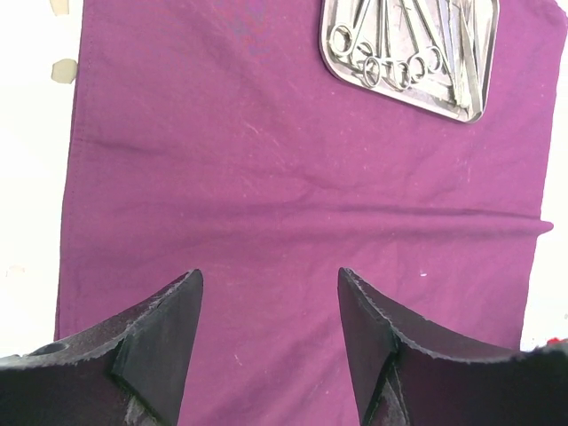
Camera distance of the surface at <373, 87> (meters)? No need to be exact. around 0.34 m
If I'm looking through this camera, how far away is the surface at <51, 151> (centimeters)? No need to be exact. around 22 cm
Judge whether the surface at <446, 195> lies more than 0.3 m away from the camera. yes
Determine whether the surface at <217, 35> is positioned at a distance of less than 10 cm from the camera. no
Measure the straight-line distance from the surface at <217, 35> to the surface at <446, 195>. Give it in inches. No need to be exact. around 12 in
